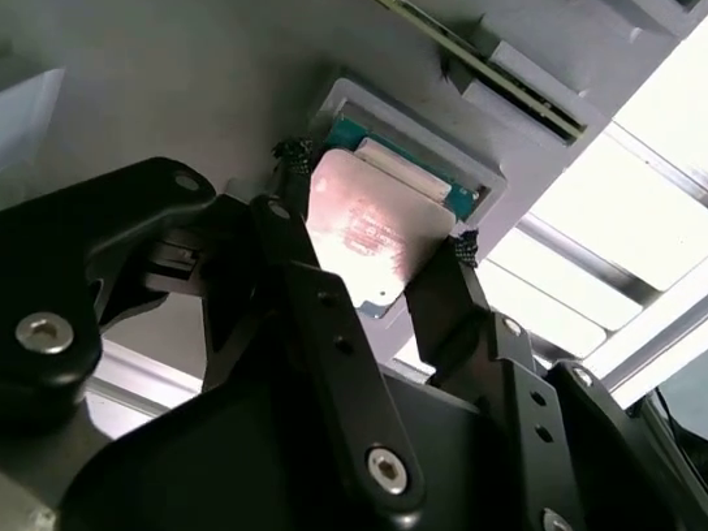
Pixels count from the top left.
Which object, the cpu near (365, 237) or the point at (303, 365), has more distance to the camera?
the cpu near (365, 237)
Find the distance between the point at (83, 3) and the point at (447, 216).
11.4 cm
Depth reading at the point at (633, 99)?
15.4 cm
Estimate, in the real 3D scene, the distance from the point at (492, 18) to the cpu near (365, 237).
6.7 cm
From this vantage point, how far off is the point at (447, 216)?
14.4 cm
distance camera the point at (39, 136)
15.1 cm
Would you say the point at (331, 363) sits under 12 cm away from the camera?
yes
